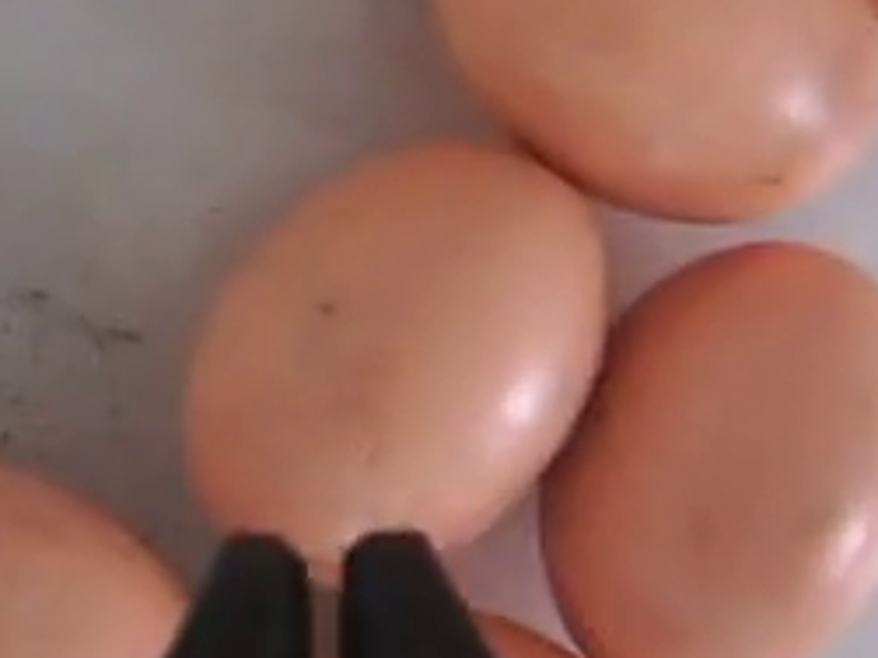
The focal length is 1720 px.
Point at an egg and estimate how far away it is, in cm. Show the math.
Location: (393, 348)
Edge pixels: (223, 287), (574, 417)
Apparent span = sqrt((574 - 223)^2 + (417 - 287)^2) = 374 px
Real span: about 4.3 cm
Distance from the camera = focal length * real span / apparent span = 1720 * 4.3 / 374 = 19.8 cm
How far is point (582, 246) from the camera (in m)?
0.205
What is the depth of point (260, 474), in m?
0.191
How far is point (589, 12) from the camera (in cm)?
20.1
